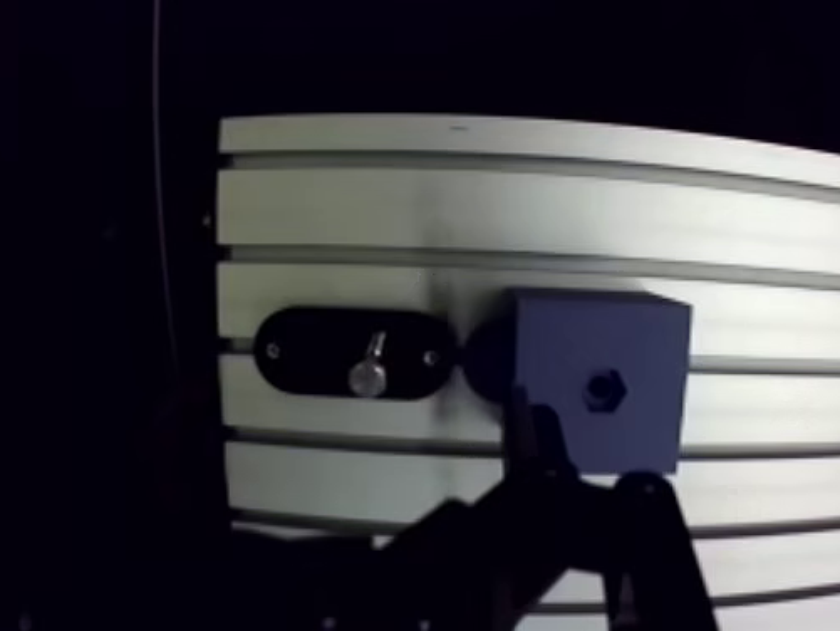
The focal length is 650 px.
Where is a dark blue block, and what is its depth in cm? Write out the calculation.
Pixel: (601, 351)
Edge pixels: (515, 379), (684, 385)
Apparent size = sqrt((684 - 515)^2 + (385 - 379)^2) = 169 px
True size ≈ 7.3 cm
Depth = focal length * true size / apparent size = 650 * 7.3 / 169 = 28.1 cm
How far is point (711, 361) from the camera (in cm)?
33.6
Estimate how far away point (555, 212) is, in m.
0.322
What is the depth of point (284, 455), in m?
0.341
